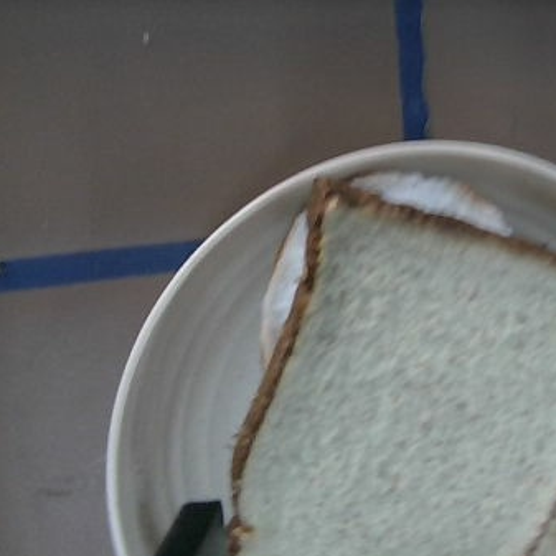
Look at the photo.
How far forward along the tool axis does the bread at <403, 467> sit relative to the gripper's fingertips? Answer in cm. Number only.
6.5
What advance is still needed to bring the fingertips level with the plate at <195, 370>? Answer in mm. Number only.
82
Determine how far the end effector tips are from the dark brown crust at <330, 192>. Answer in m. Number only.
0.086
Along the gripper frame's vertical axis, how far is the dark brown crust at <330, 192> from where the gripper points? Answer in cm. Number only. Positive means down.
-6.5
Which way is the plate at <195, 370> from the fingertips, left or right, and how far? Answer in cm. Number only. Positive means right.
-7.4
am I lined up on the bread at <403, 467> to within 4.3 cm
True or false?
True
